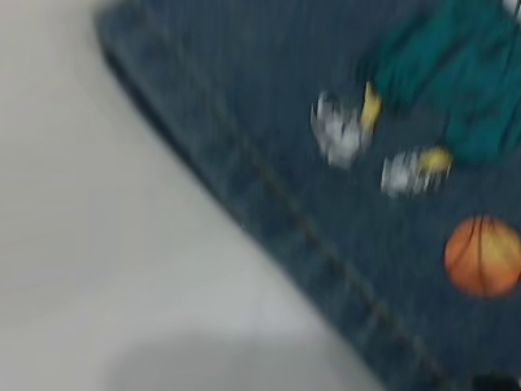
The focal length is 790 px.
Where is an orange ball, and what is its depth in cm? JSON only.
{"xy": [485, 251], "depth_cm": 27.8}
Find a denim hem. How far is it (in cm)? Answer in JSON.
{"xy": [159, 73], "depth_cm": 26.0}
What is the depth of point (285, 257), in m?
0.269
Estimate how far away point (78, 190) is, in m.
0.267
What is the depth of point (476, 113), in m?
0.283
